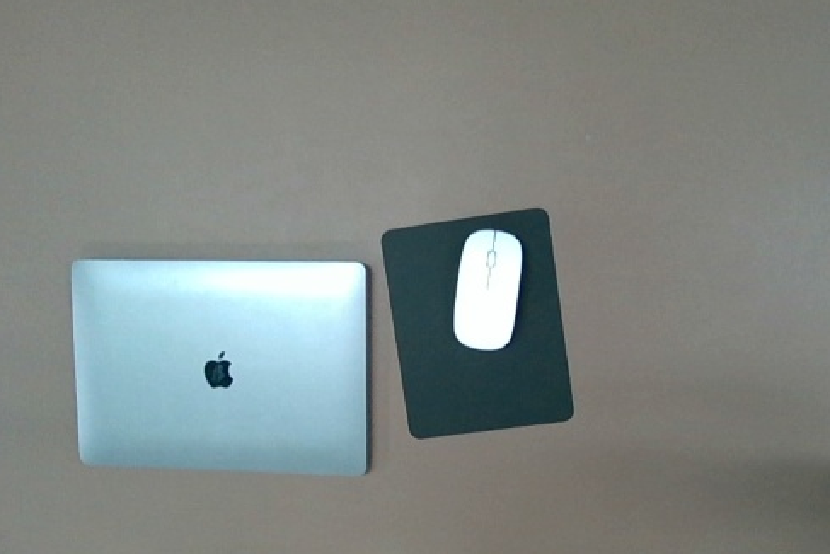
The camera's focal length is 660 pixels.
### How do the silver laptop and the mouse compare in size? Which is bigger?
the silver laptop

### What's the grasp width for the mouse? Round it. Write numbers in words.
six centimetres

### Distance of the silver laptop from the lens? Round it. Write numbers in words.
sixty-six centimetres

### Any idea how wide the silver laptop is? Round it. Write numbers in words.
twenty-one centimetres

